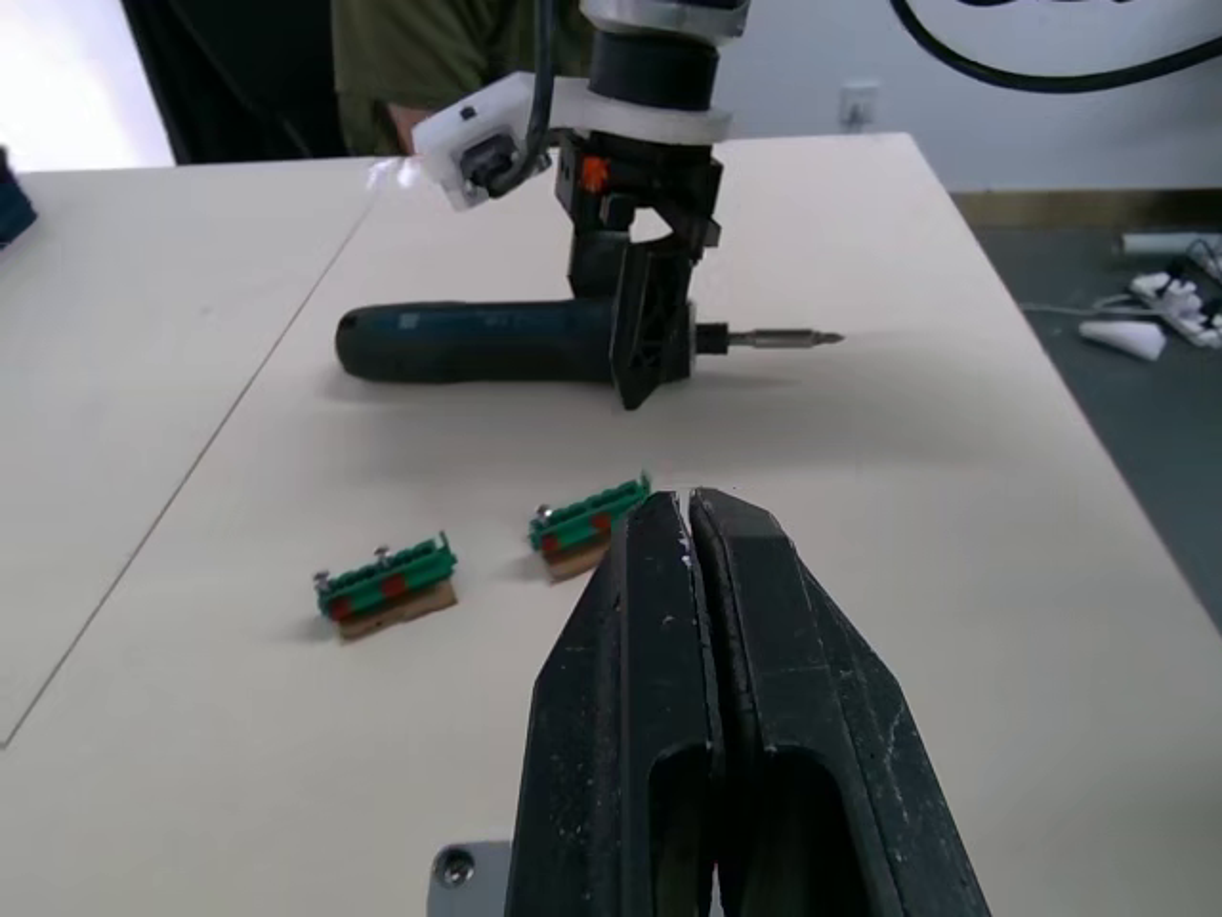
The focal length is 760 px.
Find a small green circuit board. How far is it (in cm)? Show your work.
Pixel: (367, 591)
Edges: (317, 605), (454, 557)
Apparent span = sqrt((454 - 317)^2 + (605 - 557)^2) = 145 px
Actual span ≈ 4.9 cm
Distance = focal length * actual span / apparent span = 760 * 4.9 / 145 = 25.7 cm
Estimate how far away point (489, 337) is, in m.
0.352
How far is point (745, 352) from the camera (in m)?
0.377
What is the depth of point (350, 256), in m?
0.485
